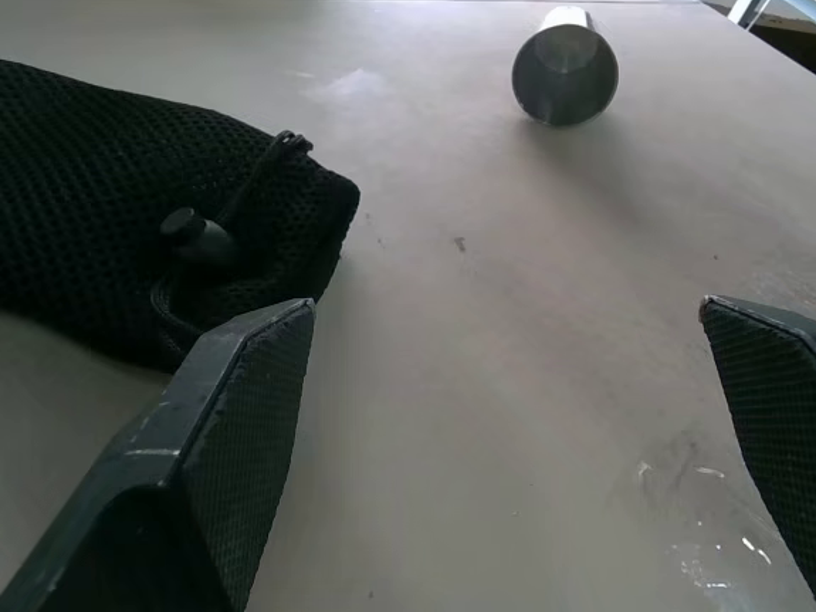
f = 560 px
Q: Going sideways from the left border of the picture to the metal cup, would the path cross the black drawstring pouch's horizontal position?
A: Yes
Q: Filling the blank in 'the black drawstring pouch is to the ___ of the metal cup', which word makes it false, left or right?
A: Right
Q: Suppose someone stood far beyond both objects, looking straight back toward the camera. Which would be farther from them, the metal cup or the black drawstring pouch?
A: The black drawstring pouch
